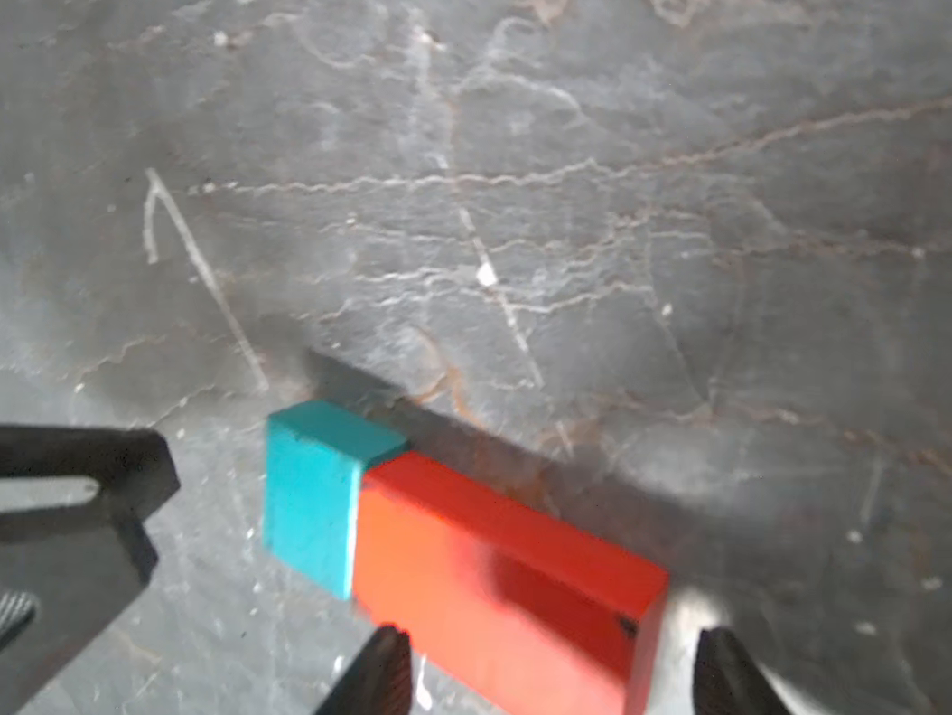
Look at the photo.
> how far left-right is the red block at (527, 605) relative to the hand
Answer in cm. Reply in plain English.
Around 0.6 centimeters to the left.
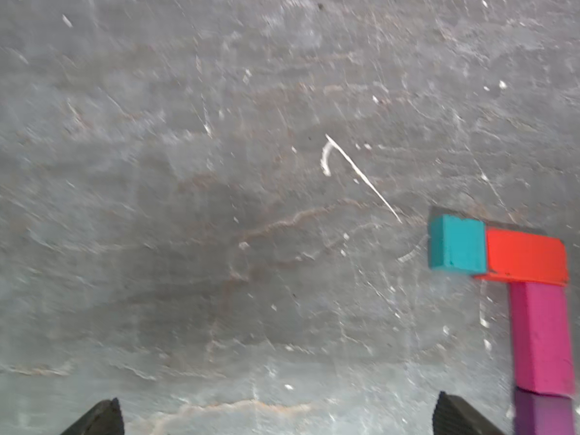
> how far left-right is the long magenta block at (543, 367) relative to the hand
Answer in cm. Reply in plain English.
Around 15.8 centimeters to the right.
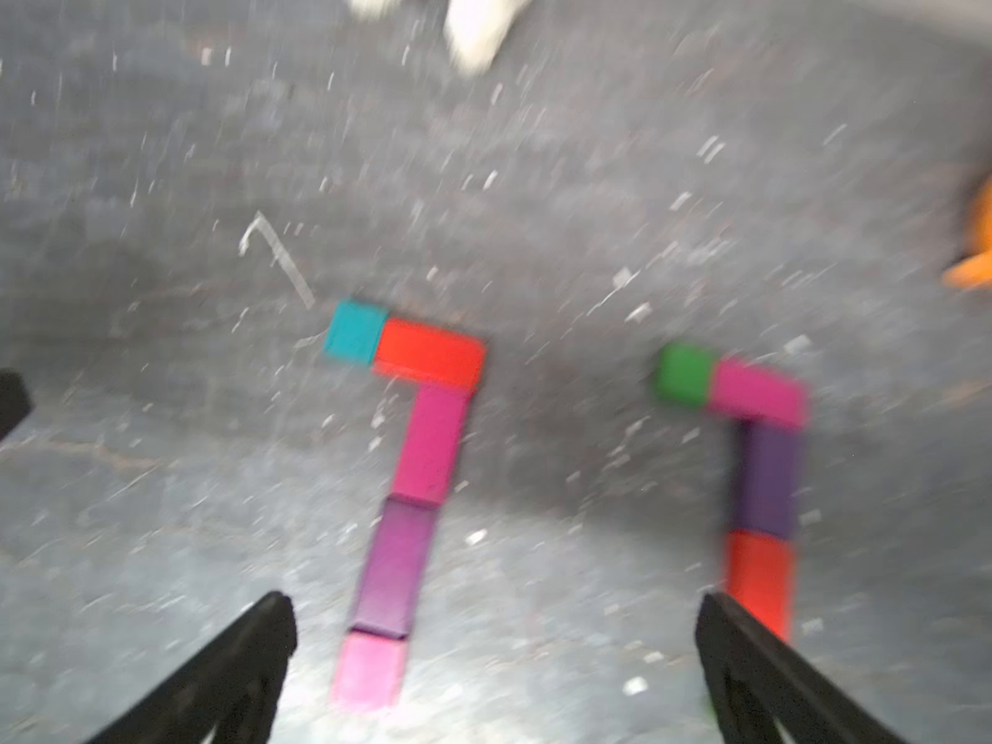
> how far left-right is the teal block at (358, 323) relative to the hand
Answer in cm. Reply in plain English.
Around 8.6 centimeters to the left.
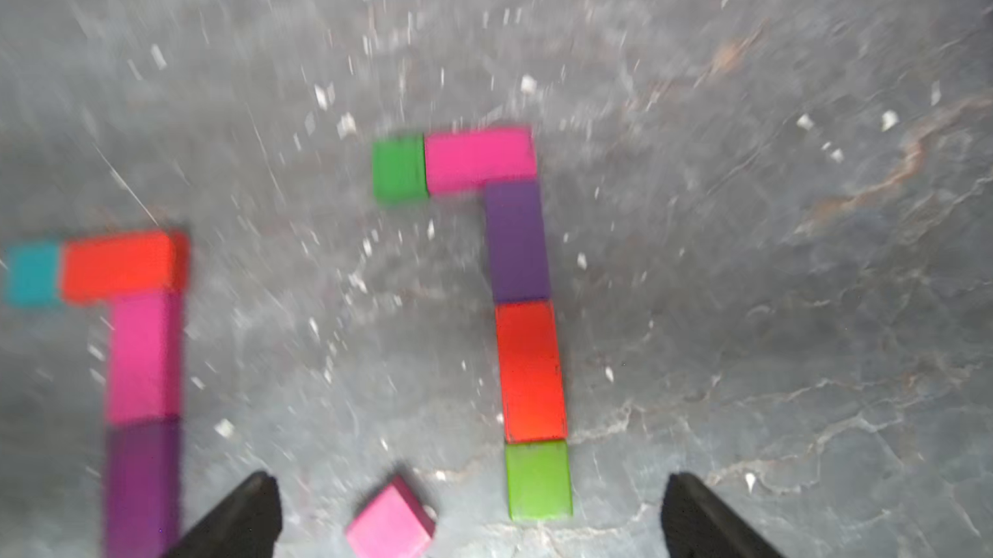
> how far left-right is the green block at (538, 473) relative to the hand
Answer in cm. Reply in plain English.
Around 2.7 centimeters to the right.
